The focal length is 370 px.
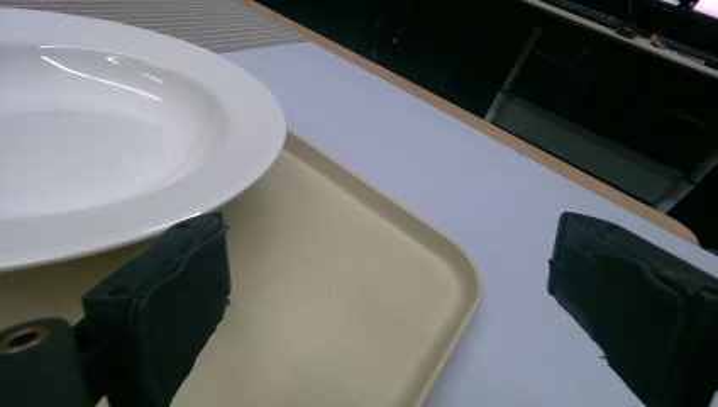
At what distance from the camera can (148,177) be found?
0.658 feet

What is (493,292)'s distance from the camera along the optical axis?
0.727 ft

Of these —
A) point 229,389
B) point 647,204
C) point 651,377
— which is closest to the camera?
point 651,377

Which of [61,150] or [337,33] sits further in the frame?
[337,33]

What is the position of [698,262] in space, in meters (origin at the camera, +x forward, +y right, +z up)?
(0.328, 0.305, -0.052)

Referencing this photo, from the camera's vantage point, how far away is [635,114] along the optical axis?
4.570 feet

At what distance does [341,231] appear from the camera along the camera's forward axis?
0.219 metres

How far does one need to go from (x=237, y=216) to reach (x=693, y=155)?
1.747 metres

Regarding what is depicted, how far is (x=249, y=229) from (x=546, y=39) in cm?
159.4

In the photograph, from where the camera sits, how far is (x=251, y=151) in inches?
7.44

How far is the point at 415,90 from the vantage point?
492 millimetres

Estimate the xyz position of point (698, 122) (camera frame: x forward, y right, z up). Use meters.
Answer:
(1.312, 1.220, 0.288)

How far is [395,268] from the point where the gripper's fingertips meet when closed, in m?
0.102

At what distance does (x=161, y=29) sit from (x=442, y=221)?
0.343 metres

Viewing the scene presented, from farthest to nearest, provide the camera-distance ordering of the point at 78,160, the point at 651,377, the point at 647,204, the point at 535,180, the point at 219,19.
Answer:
the point at 647,204 > the point at 219,19 > the point at 535,180 > the point at 78,160 > the point at 651,377

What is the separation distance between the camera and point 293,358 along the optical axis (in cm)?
15.5

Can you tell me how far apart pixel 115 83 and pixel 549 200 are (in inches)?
13.67

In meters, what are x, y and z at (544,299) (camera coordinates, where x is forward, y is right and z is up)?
(0.229, 0.116, -0.060)

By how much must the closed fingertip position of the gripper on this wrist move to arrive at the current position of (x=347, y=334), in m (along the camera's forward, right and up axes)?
(0.058, -0.014, -0.054)

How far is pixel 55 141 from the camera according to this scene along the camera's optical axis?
0.201m

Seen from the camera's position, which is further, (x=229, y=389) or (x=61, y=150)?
(x=61, y=150)

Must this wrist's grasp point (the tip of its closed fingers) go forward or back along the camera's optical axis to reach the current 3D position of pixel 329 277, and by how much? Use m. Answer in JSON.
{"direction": "forward", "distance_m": 0.079}

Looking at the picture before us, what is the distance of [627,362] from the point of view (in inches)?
2.72

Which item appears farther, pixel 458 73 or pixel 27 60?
pixel 458 73

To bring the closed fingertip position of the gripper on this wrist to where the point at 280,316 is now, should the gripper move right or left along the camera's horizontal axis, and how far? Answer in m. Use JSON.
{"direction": "left", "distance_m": 0.044}

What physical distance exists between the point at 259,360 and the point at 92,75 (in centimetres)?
21.0

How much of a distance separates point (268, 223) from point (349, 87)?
23.4 cm
